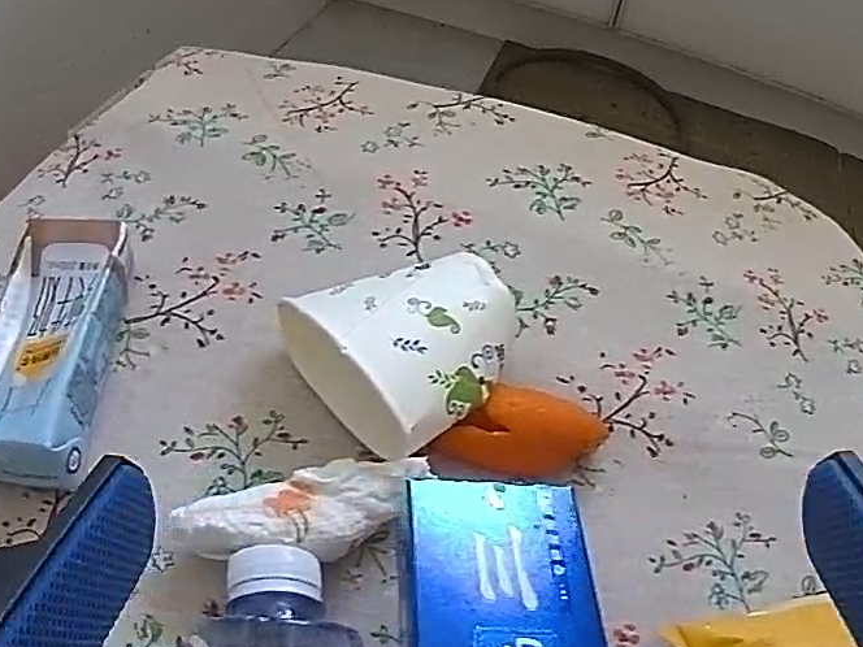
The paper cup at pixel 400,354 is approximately 8.5cm in width.
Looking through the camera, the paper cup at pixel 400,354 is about 29.5cm away.
